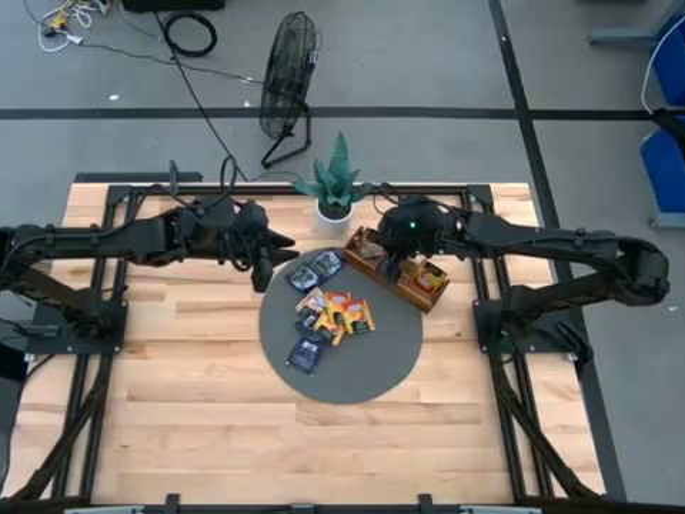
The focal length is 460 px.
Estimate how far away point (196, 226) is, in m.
0.697
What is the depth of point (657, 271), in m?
0.672
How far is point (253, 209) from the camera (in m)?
0.749
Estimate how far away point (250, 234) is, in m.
0.761
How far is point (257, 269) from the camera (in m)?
0.746
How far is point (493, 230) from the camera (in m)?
0.756
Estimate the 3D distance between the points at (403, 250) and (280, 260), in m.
0.258
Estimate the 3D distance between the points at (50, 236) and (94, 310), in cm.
26.9
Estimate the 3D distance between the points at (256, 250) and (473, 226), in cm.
37.5
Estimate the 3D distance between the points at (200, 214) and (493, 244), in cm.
47.4
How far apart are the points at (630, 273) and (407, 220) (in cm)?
34.3
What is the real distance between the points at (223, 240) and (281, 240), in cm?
12.7
